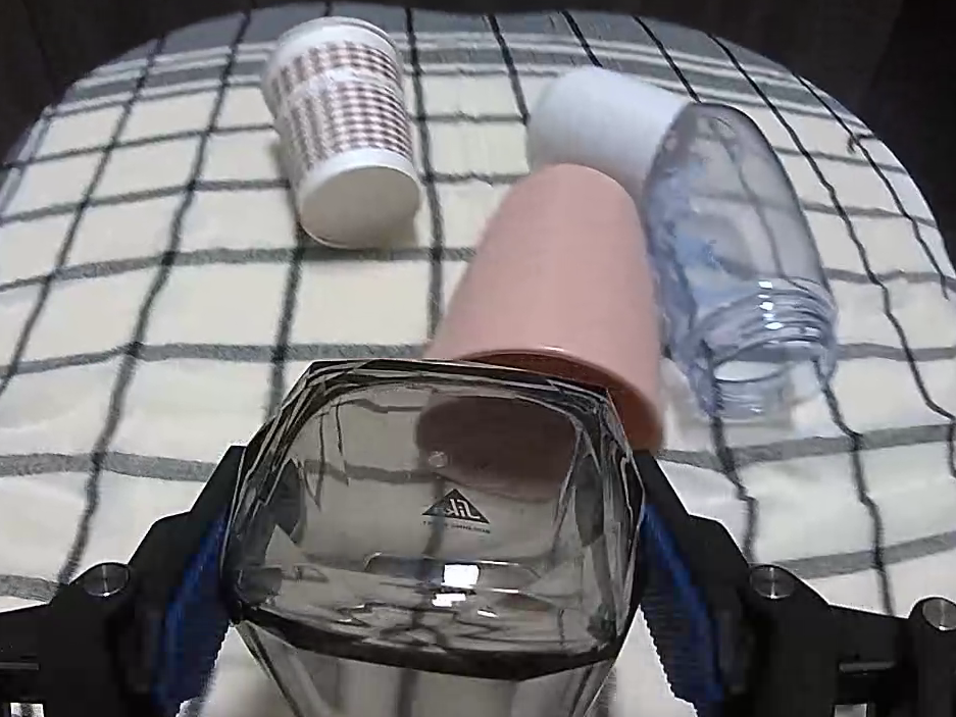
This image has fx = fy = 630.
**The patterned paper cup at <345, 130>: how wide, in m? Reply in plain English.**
I'd estimate 0.053 m.

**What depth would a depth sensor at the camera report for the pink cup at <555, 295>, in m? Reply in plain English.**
It's about 0.168 m away.

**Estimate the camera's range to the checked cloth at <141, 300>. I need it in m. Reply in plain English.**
Depth: 0.250 m.

